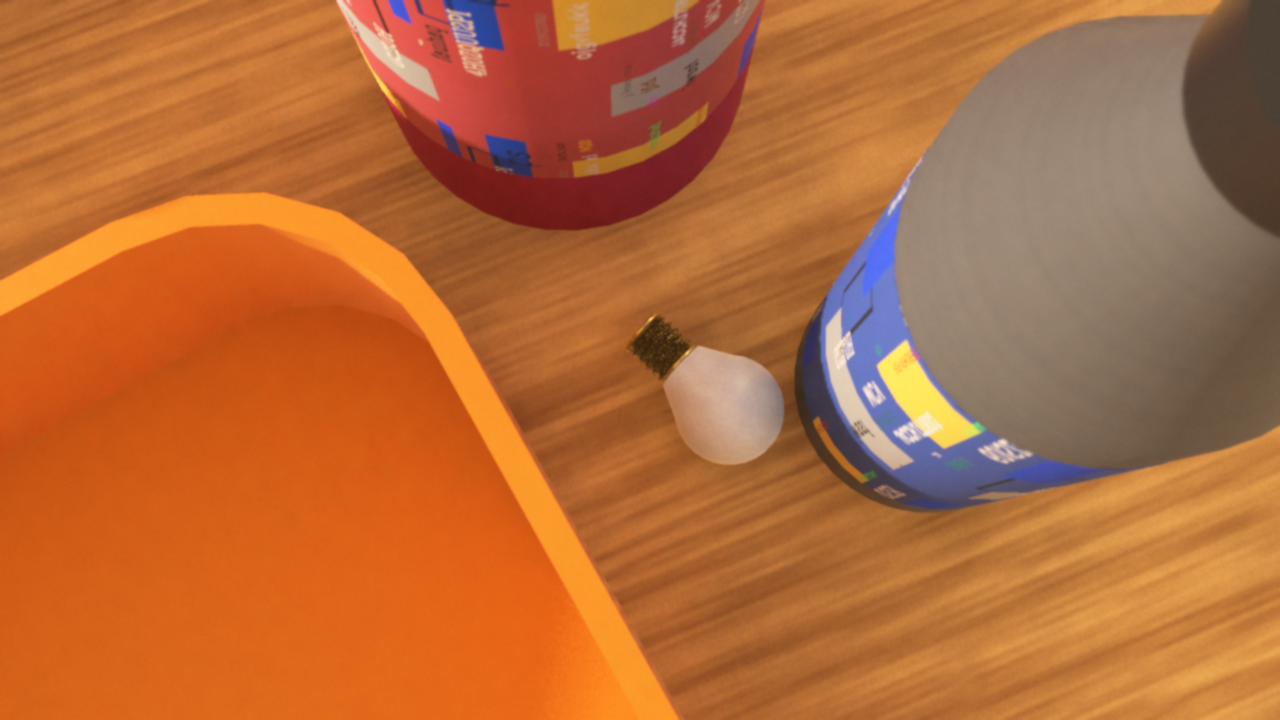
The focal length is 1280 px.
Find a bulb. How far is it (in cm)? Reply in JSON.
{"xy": [712, 394], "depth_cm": 27.4}
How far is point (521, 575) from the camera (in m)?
0.287
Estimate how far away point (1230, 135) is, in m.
0.118
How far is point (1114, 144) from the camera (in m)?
0.139
